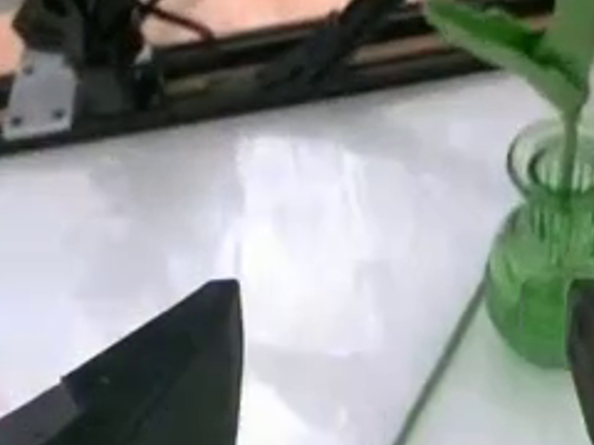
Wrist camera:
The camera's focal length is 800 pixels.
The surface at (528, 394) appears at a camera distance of 40.7 centimeters.
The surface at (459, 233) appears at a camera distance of 47.6 centimeters.
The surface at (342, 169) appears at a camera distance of 52.3 centimeters.
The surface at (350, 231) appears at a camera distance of 49.2 centimeters.
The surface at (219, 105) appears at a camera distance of 56.6 centimeters.
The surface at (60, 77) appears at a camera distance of 59.8 centimeters.
